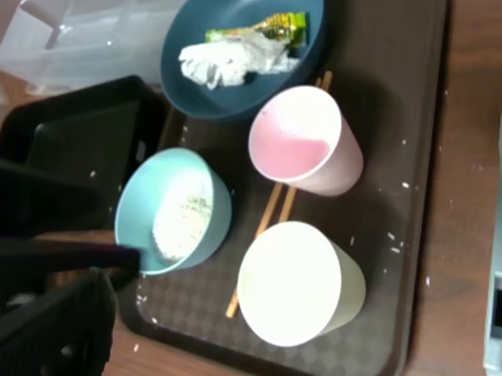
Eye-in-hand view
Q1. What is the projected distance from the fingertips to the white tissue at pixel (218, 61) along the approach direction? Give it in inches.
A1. 14.7 in

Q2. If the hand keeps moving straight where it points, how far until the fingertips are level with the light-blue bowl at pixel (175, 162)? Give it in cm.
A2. 30.4 cm

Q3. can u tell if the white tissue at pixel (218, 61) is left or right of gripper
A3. left

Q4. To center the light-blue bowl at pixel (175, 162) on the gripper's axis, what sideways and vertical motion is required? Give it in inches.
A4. left by 5.5 in / down by 4.5 in

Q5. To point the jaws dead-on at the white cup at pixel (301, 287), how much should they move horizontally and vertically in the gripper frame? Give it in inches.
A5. left by 0.4 in / down by 5.0 in

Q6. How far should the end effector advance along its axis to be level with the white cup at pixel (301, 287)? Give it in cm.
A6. 14.3 cm

